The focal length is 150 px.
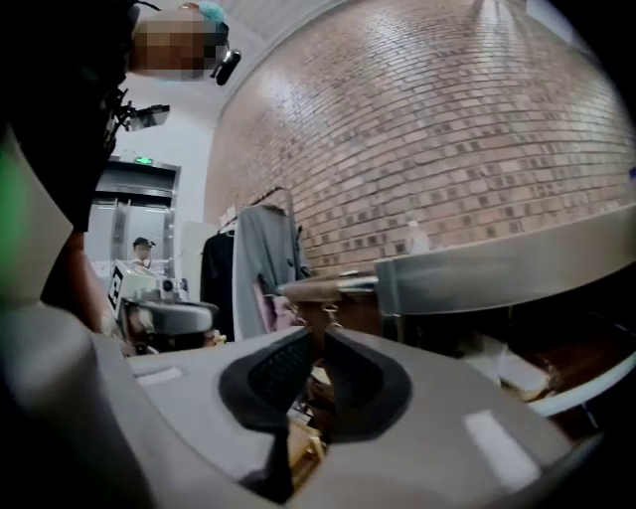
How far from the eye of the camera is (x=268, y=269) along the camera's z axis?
59.1 cm

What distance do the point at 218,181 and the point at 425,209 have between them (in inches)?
100.31

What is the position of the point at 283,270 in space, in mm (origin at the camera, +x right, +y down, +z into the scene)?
(-162, 75, 659)

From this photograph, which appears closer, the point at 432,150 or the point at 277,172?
the point at 432,150

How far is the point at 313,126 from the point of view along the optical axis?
852 millimetres

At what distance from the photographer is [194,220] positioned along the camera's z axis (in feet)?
7.213

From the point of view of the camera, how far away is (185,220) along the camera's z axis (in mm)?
2080

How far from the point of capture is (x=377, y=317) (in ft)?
0.761

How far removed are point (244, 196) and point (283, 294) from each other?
4.479 feet

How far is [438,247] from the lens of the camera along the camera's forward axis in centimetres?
50.6

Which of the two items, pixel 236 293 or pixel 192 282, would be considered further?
pixel 192 282

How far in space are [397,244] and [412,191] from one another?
238 millimetres

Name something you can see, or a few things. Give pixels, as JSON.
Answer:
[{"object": "slipper", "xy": [520, 376]}]

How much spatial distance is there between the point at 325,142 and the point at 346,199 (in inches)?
16.62

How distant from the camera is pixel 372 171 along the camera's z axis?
654 millimetres

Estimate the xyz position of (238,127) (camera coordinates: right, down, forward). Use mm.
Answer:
(-1148, -1794, 1606)

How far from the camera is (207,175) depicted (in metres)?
2.333

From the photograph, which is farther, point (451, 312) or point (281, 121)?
point (281, 121)
